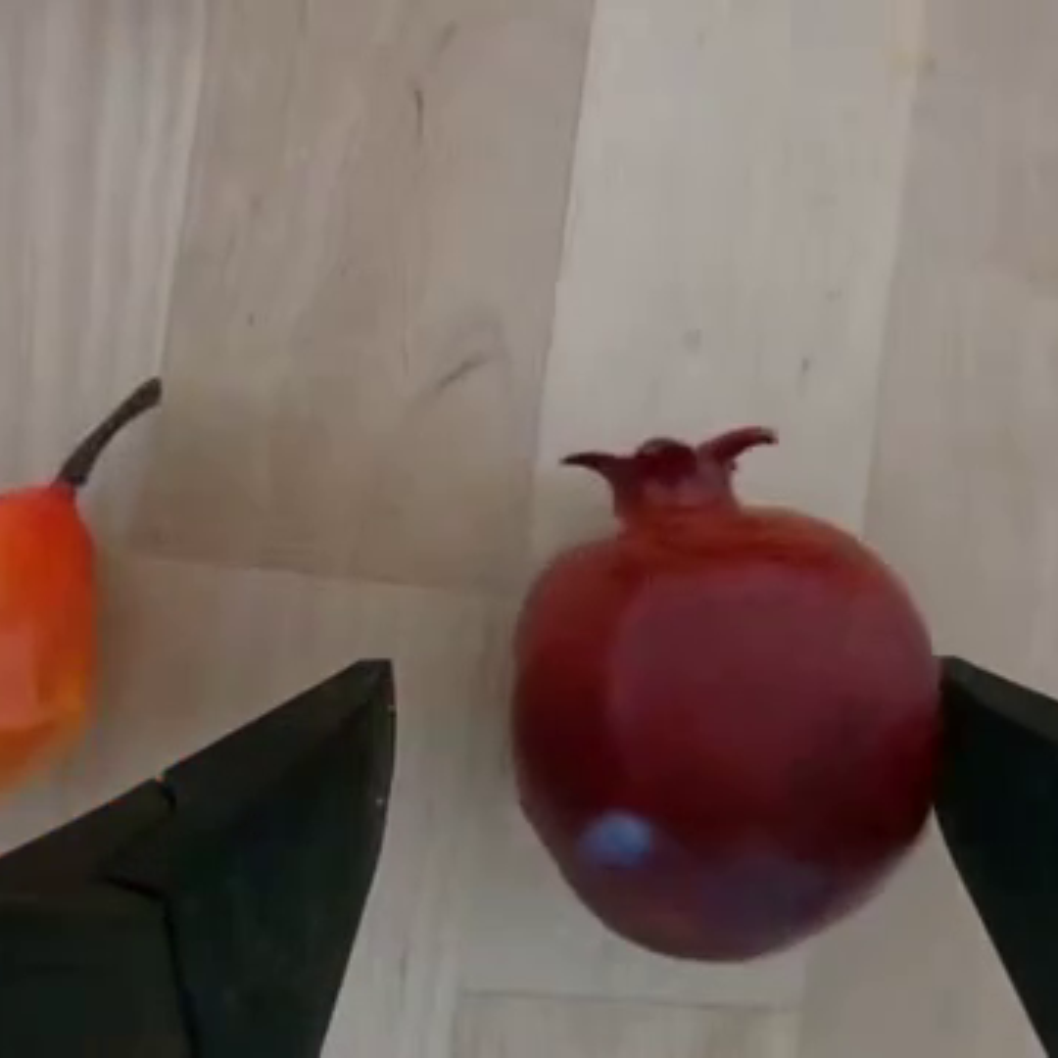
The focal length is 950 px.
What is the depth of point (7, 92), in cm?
11.8
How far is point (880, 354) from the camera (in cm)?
13.8
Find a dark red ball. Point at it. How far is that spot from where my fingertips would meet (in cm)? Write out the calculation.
Where the fingertips would meet: pixel (649, 694), depth ≈ 10.9 cm
Dark red ball: pixel (724, 724), depth ≈ 9.1 cm
Ahead = object depth - fingertip depth = 9.1 - 10.9 = -1.8 cm
Right of the fingertips ≈ 0.5 cm
Down from the fingertips ≈ 0.0 cm
Total distance = sqrt(ahead^2 + right^2 + down^2) = sqrt((-1.8)^2 + 0.5^2 + 0.0^2) = 1.9 cm
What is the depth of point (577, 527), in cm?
12.9
